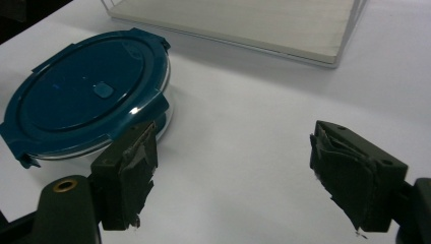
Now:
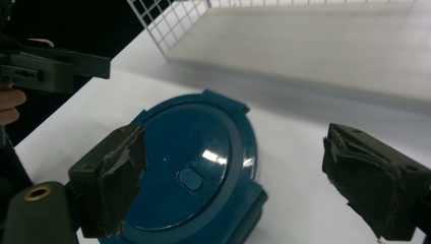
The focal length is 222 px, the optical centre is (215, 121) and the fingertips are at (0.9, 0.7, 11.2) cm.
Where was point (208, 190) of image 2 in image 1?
[116, 97]
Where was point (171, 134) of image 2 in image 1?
[94, 60]
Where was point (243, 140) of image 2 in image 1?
[155, 63]
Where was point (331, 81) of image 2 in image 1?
[249, 38]
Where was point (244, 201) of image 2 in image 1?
[145, 103]
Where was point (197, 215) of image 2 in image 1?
[103, 116]
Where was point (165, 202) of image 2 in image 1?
[76, 109]
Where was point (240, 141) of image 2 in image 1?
[153, 63]
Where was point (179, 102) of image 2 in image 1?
[107, 36]
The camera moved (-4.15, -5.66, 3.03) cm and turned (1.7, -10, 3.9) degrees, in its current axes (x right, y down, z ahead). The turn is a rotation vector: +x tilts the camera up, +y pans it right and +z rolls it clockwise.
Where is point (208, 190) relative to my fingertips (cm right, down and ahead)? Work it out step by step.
Match in image 1: (116, 97)
Lens distortion: small
With the camera's turn undone = (116, 97) rotated by (-1.7, 10, -3.9) degrees = (159, 110)
Parallax in y = 110 - 190 = -80 px
Pixels from centre = 110 - 121 = -11 px
Depth = (focal length * move down - pixels from centre * move ahead) / parallax = (222 * (-5.66) - (-11) * 3.03) / (-80) = (-1256.52 - (-33.33)) / (-80) = -1223.19 / (-80) = 15.3 cm
Right of the camera = (x - centre x) * depth / focal length = (208 - 215) * 15.3 / 222 = -0.5 cm
Down from the camera = (y - centre y) * depth / focal length = (190 - 121) * 15.3 / 222 = 4.8 cm
Offset = (right, down, depth) - fingertips = (-0.5, 4.8, 15.3) - (0.9, 0.7, 11.2) = (-1.4, 4.1, 4.1) cm
Would closing now pinch that exact spot? no
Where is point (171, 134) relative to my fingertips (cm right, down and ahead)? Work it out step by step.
Match in image 1: (94, 60)
Lens distortion: small
With the camera's turn undone = (94, 60) rotated by (-1.7, 10, -3.9) degrees = (138, 78)
Parallax in y = 78 - 134 = -56 px
Pixels from centre = 78 - 121 = -43 px
Depth = (focal length * move down - pixels from centre * move ahead) / parallax = (222 * (-5.66) - (-43) * 3.03) / (-56) = (-1256.52 - (-130.29)) / (-56) = -1126.23 / (-56) = 20.1 cm
Right of the camera = (x - centre x) * depth / focal length = (171 - 215) * 20.1 / 222 = -4.0 cm
Down from the camera = (y - centre y) * depth / focal length = (134 - 121) * 20.1 / 222 = 1.2 cm
Offset = (right, down, depth) - fingertips = (-4.0, 1.2, 20.1) - (0.9, 0.7, 11.2) = (-4.9, 0.5, 8.9) cm
Would closing now pinch that exact spot? no
